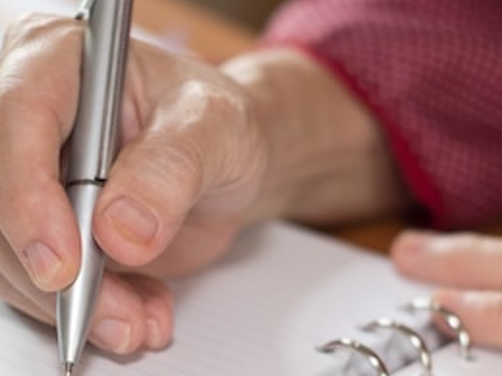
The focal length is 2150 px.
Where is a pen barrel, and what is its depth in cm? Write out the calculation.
Position in the image: (83, 280)
Endpoints: (72, 363), (89, 182)
Size in pixels = sqrt((89 - 72)^2 + (363 - 182)^2) = 182 px
Physical size: about 4.3 cm
Depth = focal length * physical size / size in pixels = 2150 * 4.3 / 182 = 50.8 cm
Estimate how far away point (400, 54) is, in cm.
65.8
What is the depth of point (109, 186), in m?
0.507
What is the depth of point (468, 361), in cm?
55.4
